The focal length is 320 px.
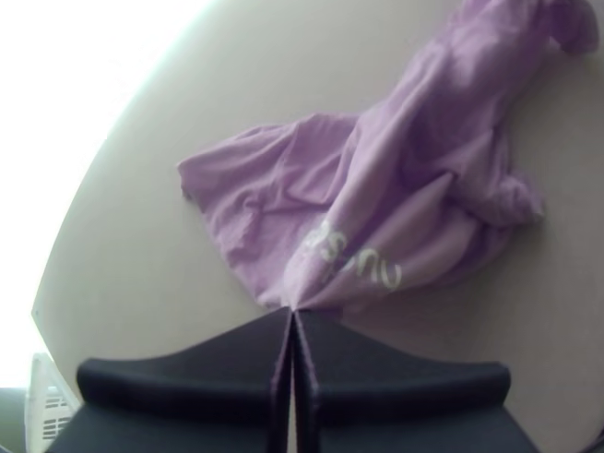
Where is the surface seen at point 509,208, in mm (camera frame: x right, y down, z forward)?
(160, -14, 208)

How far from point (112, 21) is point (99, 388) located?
2.245ft

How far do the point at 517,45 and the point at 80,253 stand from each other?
60.3 centimetres

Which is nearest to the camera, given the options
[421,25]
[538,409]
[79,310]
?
[538,409]

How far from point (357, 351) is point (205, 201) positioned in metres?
0.293

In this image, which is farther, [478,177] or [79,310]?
[79,310]

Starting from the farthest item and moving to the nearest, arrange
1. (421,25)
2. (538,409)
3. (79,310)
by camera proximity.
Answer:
(79,310) → (421,25) → (538,409)

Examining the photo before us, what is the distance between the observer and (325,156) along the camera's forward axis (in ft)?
0.969

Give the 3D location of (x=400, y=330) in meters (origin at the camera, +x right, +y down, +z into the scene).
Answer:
(0.081, 0.085, 0.242)

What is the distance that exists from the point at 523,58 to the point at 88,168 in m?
0.620

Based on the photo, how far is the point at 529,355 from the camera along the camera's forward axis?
0.657ft

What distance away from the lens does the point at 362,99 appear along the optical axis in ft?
1.000

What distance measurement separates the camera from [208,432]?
3.7cm

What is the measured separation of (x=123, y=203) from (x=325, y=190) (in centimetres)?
27.8

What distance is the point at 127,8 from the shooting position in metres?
0.454

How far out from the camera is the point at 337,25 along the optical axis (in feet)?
1.125

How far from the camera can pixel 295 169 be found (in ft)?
0.968

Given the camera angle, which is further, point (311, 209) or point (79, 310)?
point (79, 310)

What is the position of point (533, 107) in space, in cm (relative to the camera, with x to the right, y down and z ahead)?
(23.7, -12.2, 24.5)

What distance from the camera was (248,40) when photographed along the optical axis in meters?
0.384

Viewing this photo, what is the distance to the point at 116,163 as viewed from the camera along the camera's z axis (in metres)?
0.407

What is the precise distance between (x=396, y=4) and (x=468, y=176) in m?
0.276

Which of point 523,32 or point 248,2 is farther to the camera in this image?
point 248,2
